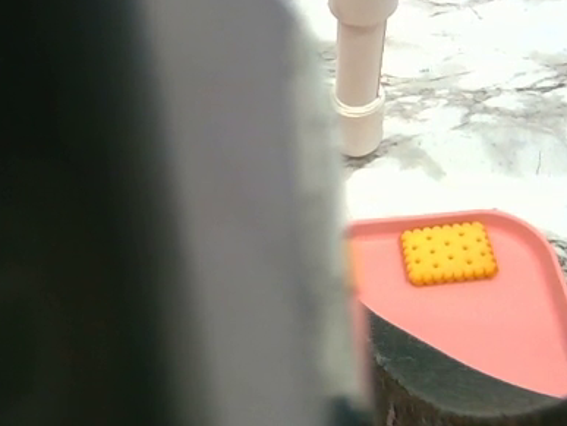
Compared to pixel (539, 385), how much farther from the lens is pixel (422, 47)? (Unit: millimeters) Answer: The gap is 139 mm.
How far is the yellow biscuit seen at (449, 252) from where the picture was taken? (Unit: millimeters) Answer: Looks like 326 mm.
From where the camera sits, does pixel (538, 334) lie nearer than pixel (444, 21)? Answer: yes
How far into the scene is pixel (564, 277), counting from the camera? (Unit: millimeters) Answer: Maybe 324 mm.
